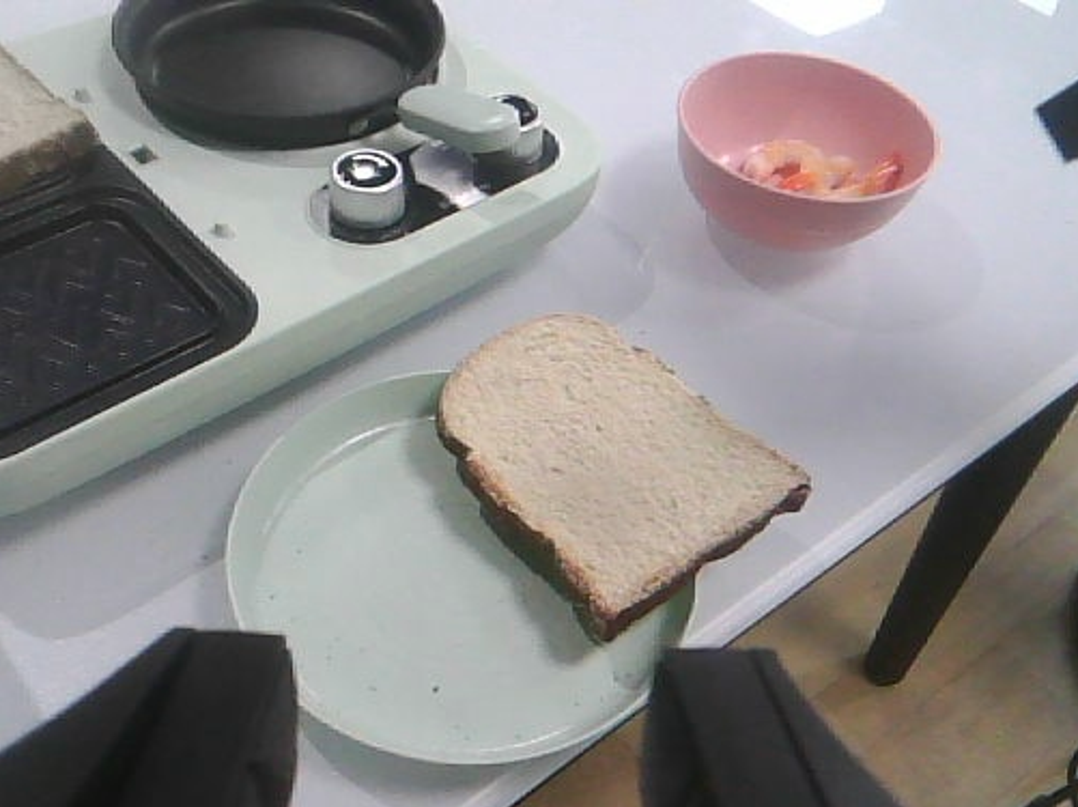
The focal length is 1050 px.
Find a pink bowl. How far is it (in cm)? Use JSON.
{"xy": [745, 102], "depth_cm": 59.6}
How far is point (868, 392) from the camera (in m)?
0.510
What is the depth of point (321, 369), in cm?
49.4
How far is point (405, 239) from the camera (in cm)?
46.7
